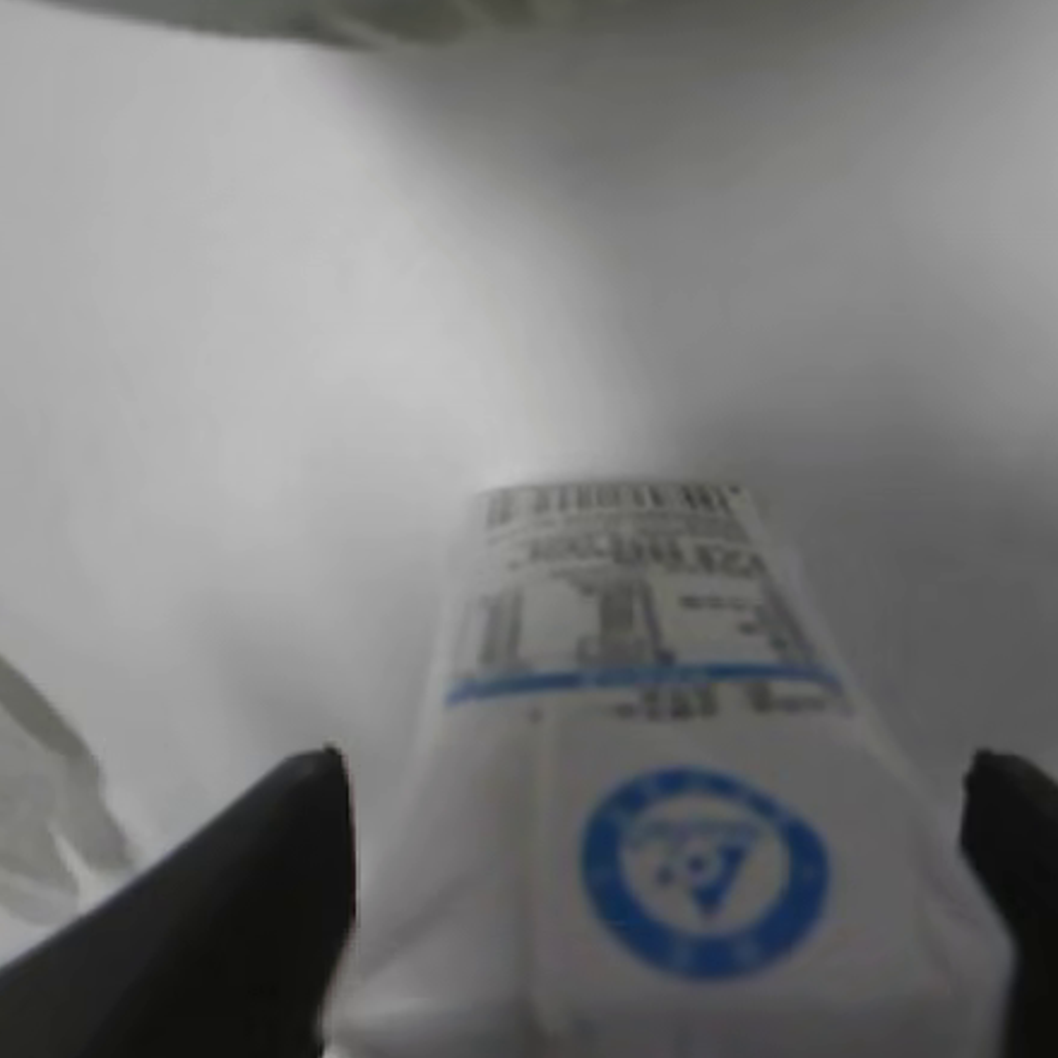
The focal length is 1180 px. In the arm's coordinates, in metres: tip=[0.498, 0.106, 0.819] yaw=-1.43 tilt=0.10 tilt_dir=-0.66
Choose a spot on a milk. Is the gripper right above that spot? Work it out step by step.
Milk: at (667, 804)
Spot straight below the gripper: (625, 635)
Gap right in the image ≈ -0.003 m
Gap up in the image ≈ 0.028 m (measured parallel to the ground, though from here the point appears below the landing spot)
Image right, in the arm's axes = (cos(yaw), sin(yaw)) = (cos(-1.43), sin(-1.43)) = (0.140, -0.990)
Image up, in the arm's axes = (-sin(yaw), cos(yaw)) = (0.990, 0.140)
Move = gap right × image right + gap up × image up = -0.003 × (0.140, -0.990) + 0.028 × (0.990, 0.140) = (0.027, 0.007) m
Target = tip + move = (0.498, 0.106) + (0.027, 0.007) = (0.525, 0.113) m
Length of the move = √(0.027² + 0.007²) = 0.028 m
Lined up (within 0.02 m)? 0.028 ≥ 0.02, so no
